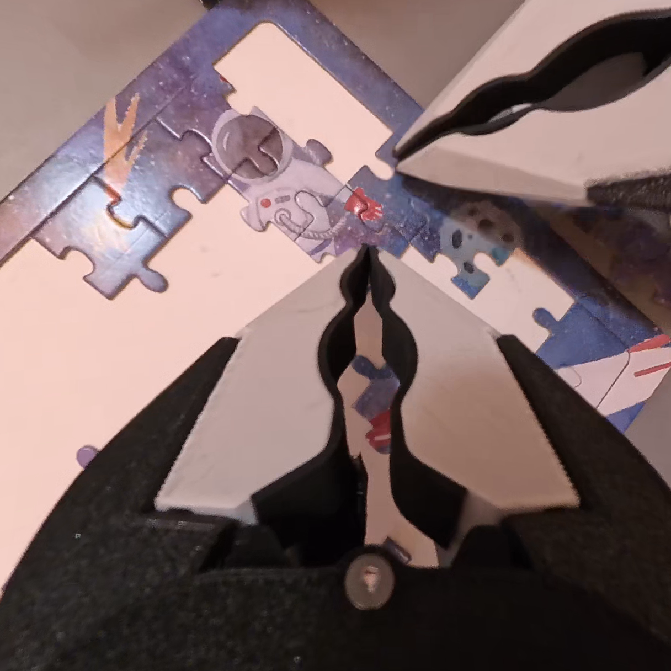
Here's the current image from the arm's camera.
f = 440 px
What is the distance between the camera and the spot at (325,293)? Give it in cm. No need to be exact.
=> About 11 centimetres
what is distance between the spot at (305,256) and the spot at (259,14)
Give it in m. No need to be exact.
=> About 0.09 metres
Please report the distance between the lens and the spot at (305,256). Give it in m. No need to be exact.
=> About 0.16 metres
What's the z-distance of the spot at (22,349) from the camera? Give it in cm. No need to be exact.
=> About 15 centimetres
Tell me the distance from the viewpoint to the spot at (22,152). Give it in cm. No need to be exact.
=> About 15 centimetres
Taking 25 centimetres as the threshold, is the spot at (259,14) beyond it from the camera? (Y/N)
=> N
